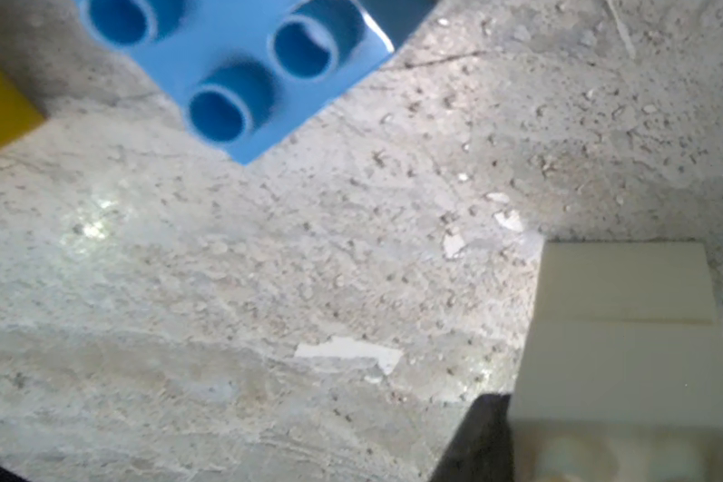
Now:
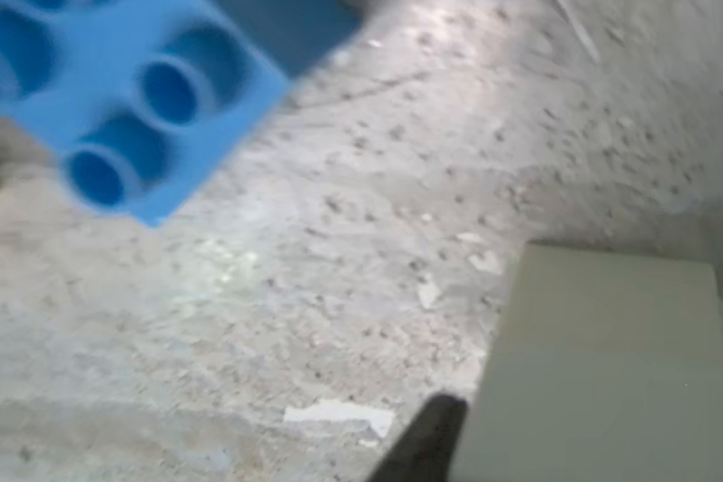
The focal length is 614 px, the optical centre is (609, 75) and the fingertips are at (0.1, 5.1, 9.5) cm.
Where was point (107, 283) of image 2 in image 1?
[141, 217]
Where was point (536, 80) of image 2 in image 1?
[579, 67]
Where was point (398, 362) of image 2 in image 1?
[414, 305]
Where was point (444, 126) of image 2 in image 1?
[492, 99]
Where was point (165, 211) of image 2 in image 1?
[258, 151]
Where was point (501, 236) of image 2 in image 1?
[526, 198]
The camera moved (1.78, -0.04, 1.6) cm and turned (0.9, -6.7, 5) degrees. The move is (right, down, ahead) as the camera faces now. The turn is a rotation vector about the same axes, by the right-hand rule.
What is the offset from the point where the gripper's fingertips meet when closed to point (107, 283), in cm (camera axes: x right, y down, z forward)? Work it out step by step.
Same point in image 1: (141, 217)
Lens distortion: small
Without the rotation = (141, 217) rotated by (-0.9, 6.7, -5) degrees = (257, 251)
Parallax in x = 257 - 107 = 150 px
Pixels from centre = 257 - 609 = -352 px
Depth = (focal length × move right - pixels from centre × move ahead) / parallax = (614 × 1.78 - (-352) × 1.6) / 150 = (1092.92 - (-563.2)) / 150 = 1656.12 / 150 = 11.0 cm
Right of the camera ≈ -9.1 cm
Down from the camera ≈ 3.5 cm
Offset = (right, down, depth) - fingertips = (-9.1, 3.5, 11.0) - (0.1, 5.1, 9.5) = (-9.2, -1.6, 1.5) cm
Between the fingers? no
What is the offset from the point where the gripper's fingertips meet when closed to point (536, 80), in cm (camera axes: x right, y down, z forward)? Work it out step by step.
Same point in image 1: (579, 67)
Lens distortion: small
Without the rotation = (579, 67) rotated by (-0.9, 6.7, -5) degrees = (651, 76)
Parallax in x = 651 - 536 = 115 px
Pixels from centre = 651 - 609 = 42 px
Depth = (focal length × move right - pixels from centre × move ahead) / parallax = (614 × 1.78 - 42 × 1.6) / 115 = (1092.92 - 67.2) / 115 = 1025.72 / 115 = 8.9 cm
Right of the camera = (x - centre x) × depth / focal length = (536 - 609) × 8.9 / 614 = -1.1 cm
Down from the camera = (y - centre y) × depth / focal length = (80 - 75) × 8.9 / 614 = 0.1 cm
Offset = (right, down, depth) - fingertips = (-1.1, 0.1, 8.9) - (0.1, 5.1, 9.5) = (-1.2, -5.0, -0.6) cm
Between the fingers? no
